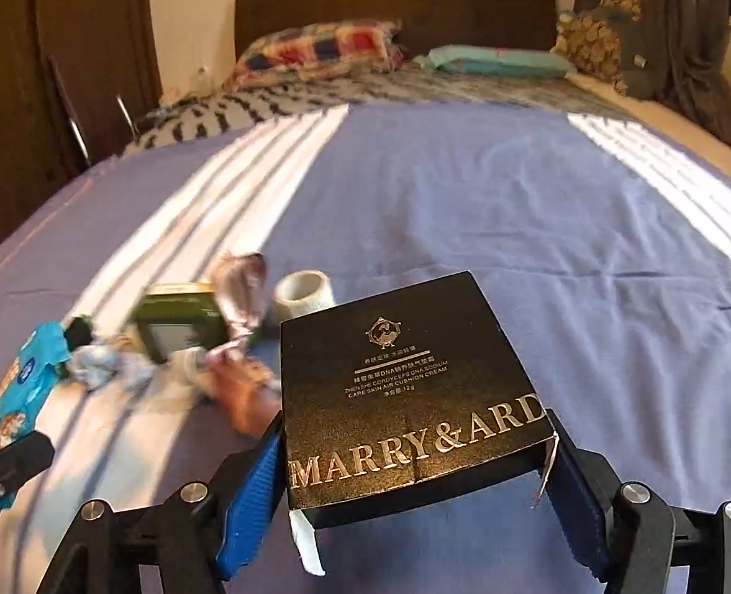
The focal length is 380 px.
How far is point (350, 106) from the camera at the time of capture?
2.445 feet

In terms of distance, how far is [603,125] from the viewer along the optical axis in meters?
0.621

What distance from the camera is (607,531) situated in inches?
2.10

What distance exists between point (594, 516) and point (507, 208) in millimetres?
315

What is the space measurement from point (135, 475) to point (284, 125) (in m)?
0.674

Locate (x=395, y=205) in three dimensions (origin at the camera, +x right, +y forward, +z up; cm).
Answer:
(2.6, 34.1, 8.3)

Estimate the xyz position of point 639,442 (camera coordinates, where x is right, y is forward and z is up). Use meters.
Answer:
(0.126, 0.135, -0.067)

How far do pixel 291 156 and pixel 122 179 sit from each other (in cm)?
39.9

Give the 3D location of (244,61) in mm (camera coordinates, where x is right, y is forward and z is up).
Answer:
(-506, 1262, 934)

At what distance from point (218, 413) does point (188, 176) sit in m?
0.474

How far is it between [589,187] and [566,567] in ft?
1.305

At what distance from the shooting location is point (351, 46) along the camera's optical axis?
1.180 meters

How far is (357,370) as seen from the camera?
11.1cm

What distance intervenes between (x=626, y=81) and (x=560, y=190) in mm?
1092

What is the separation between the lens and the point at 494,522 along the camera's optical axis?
0.397 ft

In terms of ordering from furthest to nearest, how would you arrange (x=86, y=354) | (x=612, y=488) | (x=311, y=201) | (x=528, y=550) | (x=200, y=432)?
1. (x=311, y=201)
2. (x=86, y=354)
3. (x=200, y=432)
4. (x=528, y=550)
5. (x=612, y=488)

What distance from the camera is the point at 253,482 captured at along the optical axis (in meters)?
0.081

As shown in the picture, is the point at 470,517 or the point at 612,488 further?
the point at 470,517

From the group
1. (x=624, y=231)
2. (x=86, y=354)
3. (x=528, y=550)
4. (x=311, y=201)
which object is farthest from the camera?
(x=311, y=201)

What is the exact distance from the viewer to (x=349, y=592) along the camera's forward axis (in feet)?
0.354

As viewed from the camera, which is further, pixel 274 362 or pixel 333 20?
pixel 333 20

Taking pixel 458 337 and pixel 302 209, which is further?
pixel 302 209

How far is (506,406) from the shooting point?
0.091 metres
